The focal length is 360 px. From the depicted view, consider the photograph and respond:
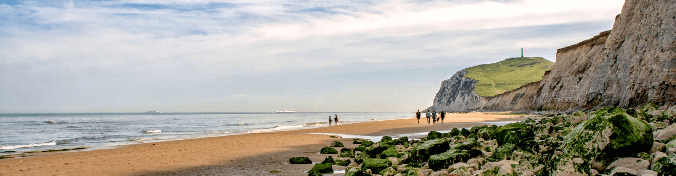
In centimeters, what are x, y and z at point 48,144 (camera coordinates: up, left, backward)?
(-318, 1616, -2027)

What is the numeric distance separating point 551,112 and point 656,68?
21.2m

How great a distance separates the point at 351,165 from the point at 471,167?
3.16 metres

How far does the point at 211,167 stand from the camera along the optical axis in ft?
33.3

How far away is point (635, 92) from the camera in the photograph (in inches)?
1050

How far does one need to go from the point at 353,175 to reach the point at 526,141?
4.10m

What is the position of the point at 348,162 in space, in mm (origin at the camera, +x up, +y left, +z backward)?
(-2029, -293, -9883)

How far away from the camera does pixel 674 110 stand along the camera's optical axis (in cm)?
1406

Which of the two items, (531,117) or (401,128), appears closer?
(401,128)

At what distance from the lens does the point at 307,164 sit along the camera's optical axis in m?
10.1

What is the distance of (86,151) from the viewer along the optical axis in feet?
52.3

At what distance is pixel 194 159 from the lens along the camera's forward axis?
11914mm

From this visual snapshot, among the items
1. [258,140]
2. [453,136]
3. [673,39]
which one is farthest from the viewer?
[673,39]

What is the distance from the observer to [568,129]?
1015 centimetres

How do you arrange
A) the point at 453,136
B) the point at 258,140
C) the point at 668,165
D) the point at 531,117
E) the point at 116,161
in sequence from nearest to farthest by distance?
1. the point at 668,165
2. the point at 116,161
3. the point at 453,136
4. the point at 258,140
5. the point at 531,117

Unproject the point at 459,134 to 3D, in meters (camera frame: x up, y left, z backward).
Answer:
(-1.83, -4.81, -14.35)

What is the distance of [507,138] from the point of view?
9664 millimetres

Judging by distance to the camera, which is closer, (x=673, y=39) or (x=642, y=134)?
(x=642, y=134)

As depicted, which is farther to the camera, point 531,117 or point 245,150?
point 531,117

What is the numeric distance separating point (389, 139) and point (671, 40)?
23.2m

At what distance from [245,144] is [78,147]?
8.61 metres

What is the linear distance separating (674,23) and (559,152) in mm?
24673

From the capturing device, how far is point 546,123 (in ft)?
40.9
